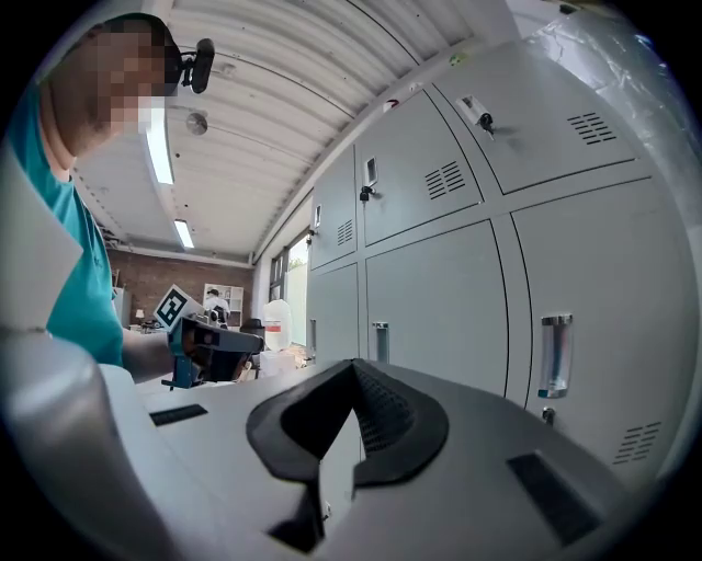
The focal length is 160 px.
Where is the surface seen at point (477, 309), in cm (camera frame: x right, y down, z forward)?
(17.6, 4.4, 20.0)

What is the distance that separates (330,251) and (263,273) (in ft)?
12.82

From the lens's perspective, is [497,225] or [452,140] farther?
[452,140]

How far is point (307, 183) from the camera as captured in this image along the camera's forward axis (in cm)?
175.2

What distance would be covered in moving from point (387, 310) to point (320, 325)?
0.886ft

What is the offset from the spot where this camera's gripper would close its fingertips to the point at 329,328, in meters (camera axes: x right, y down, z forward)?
(-0.062, 0.093, 0.366)

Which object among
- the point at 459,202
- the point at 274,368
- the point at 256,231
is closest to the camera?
the point at 459,202

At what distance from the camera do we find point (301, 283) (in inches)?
102.56

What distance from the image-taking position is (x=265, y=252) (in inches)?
142.58

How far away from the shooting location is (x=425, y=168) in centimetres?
28.4

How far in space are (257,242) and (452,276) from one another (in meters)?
4.34

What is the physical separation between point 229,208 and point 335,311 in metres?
2.98

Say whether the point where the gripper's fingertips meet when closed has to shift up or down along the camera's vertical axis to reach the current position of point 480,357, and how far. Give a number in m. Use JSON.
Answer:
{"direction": "down", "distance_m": 0.058}

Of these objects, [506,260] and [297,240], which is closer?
[506,260]

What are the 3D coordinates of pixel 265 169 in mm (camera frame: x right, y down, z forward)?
(-1057, -1331, 1658)

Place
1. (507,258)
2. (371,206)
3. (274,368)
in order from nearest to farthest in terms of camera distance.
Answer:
1. (507,258)
2. (371,206)
3. (274,368)

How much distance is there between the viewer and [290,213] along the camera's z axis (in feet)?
7.58

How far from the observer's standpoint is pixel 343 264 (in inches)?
17.91

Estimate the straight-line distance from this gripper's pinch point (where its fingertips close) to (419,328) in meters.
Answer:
0.20

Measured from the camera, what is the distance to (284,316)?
5.059ft

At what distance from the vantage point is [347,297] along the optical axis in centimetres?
42.6

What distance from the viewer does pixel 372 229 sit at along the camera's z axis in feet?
1.26

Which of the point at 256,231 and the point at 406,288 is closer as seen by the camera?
the point at 406,288

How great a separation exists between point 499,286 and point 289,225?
271.5 cm

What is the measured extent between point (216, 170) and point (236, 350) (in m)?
2.46

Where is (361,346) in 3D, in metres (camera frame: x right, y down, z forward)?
(0.019, 0.157, 0.365)

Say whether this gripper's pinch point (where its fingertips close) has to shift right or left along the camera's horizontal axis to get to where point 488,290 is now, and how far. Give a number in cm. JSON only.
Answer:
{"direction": "right", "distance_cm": 19.4}
